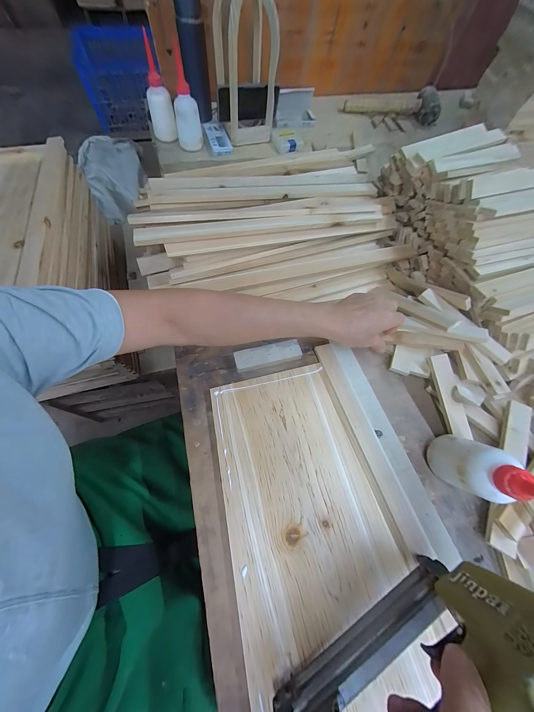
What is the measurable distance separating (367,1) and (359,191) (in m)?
0.618

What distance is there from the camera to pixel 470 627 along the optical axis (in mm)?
183

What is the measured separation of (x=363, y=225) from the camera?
481 millimetres

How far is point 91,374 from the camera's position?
550mm

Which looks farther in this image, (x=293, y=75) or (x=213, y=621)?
(x=293, y=75)

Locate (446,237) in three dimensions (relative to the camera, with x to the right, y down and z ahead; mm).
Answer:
(318, -209, 435)

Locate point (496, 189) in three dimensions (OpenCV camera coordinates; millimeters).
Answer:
(376, -272, 403)

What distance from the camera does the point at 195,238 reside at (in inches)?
15.81

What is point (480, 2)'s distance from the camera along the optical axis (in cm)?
71.9

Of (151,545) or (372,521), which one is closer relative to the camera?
(372,521)

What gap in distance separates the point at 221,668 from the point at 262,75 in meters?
1.094

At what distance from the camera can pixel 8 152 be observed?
0.480 m

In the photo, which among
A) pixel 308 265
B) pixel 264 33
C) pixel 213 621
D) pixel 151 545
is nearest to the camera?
pixel 213 621

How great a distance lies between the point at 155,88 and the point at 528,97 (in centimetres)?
85.2

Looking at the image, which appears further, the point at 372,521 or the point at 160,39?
the point at 160,39

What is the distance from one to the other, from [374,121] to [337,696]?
1.217 meters

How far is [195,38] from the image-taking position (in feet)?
1.972

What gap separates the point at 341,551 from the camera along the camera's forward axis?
0.951 feet

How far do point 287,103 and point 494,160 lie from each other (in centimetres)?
58.8

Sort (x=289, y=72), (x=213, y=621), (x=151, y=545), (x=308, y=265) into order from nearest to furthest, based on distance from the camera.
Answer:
1. (x=213, y=621)
2. (x=151, y=545)
3. (x=308, y=265)
4. (x=289, y=72)

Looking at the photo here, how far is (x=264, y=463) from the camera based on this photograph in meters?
0.325

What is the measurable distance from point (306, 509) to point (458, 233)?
0.496m

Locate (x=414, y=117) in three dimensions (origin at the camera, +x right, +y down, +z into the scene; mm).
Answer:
(460, -743, 768)
